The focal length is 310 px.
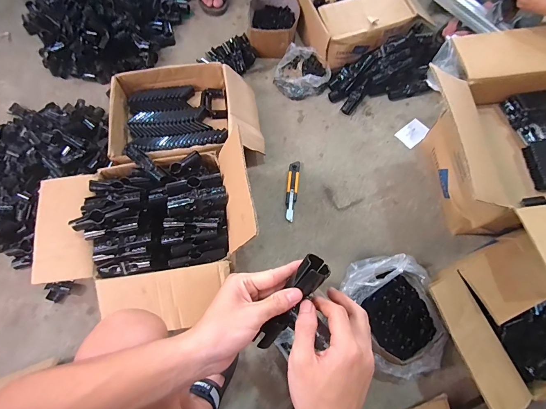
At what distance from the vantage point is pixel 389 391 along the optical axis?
2.308 feet

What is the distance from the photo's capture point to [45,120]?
949 millimetres

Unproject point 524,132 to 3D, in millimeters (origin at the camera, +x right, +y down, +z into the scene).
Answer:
(596, -167, 774)

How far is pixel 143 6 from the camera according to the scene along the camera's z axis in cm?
115.1

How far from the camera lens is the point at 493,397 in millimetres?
532

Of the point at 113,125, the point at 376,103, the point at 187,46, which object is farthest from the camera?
the point at 187,46

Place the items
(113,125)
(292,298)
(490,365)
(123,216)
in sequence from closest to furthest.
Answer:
(292,298) < (490,365) < (123,216) < (113,125)

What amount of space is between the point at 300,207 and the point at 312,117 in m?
0.318

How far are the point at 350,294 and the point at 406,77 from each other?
73.1cm

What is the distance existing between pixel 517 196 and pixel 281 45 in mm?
807

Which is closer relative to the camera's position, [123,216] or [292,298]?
[292,298]

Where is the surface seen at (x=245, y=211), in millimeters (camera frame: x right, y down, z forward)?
(-58, 17, 649)

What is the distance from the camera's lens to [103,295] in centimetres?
67.9

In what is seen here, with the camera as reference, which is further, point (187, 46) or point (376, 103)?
point (187, 46)

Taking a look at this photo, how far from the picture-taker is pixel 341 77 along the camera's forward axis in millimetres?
1039

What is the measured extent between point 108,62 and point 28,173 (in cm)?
46.2

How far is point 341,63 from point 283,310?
933 millimetres

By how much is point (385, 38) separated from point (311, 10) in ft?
0.835

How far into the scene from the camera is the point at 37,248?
0.700m

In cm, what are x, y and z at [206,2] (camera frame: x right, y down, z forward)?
(-24.7, -73.9, 122.4)

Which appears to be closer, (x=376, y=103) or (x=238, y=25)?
(x=376, y=103)

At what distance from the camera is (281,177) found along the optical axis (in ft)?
3.061

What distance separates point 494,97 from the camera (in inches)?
30.96
